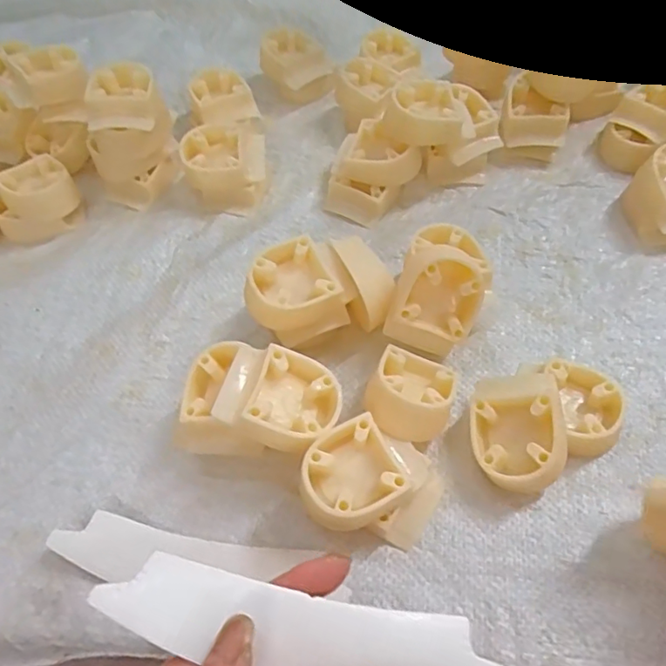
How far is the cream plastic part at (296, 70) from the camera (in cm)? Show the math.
Edges: (295, 29), (295, 103)
True size ≈ 6.6 cm
Apparent size = 103 - 29 = 74 px
Focal length ≈ 550 px
Distance = focal length · true size / apparent size = 550 · 6.6 / 74 = 49.1 cm
